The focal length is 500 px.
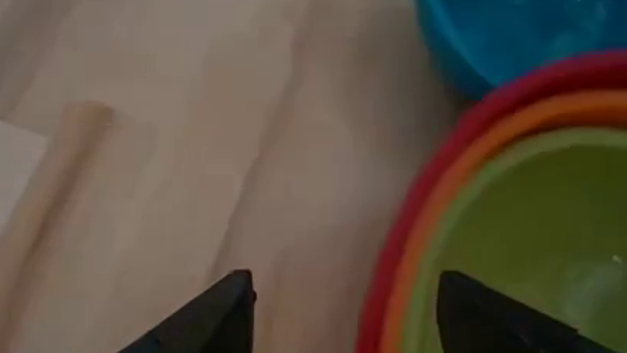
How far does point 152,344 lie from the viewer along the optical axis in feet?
0.225

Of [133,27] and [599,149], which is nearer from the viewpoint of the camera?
[599,149]

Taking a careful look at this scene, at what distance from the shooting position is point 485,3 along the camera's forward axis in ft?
0.969

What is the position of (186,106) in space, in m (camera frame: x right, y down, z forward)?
(-0.066, -0.036, 0.263)

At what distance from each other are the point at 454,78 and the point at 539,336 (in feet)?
0.669

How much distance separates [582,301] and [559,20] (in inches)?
6.47

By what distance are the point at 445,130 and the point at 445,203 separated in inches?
4.89

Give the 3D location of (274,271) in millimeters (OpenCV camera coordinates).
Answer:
(-20, 48, 250)

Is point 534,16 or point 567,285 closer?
point 567,285

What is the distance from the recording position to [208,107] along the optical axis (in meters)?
0.266

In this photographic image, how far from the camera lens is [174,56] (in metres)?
0.269

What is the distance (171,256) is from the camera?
9.44 inches

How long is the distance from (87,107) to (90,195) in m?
0.045

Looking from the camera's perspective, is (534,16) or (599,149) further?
(534,16)

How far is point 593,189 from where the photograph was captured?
223 mm

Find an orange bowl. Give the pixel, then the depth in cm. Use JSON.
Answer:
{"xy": [395, 311], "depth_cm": 16.5}

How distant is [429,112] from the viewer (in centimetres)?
30.0

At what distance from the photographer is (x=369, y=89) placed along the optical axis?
294 mm
